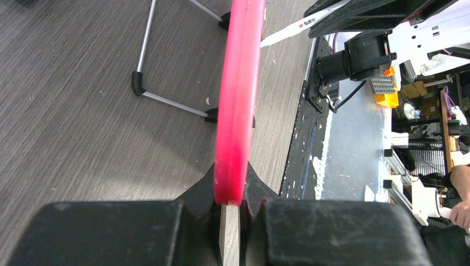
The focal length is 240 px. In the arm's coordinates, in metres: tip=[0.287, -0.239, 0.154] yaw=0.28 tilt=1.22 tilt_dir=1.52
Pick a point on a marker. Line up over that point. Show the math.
Marker: pixel (296, 27)
Where the gripper would land: (143, 173)
Gap right in the picture ≈ 0.072 m
Gap up in the picture ≈ 0.128 m
Picture right, in the arm's axes = (cos(yaw), sin(yaw)) = (cos(0.28), sin(0.28)) = (0.961, 0.276)
Picture up, in the arm's axes = (-sin(yaw), cos(yaw)) = (-0.276, 0.961)
Move = gap right × picture right + gap up × picture up = 0.072 × (0.961, 0.276) + 0.128 × (-0.276, 0.961) = (0.034, 0.143) m
Goal = tip + move = (0.287, -0.239) + (0.034, 0.143) = (0.321, -0.096) m
Distance to move = √(0.034² + 0.143²) = 0.147 m
Lined up before the move (within 0.02 m)? 0.147 ≥ 0.02, so no
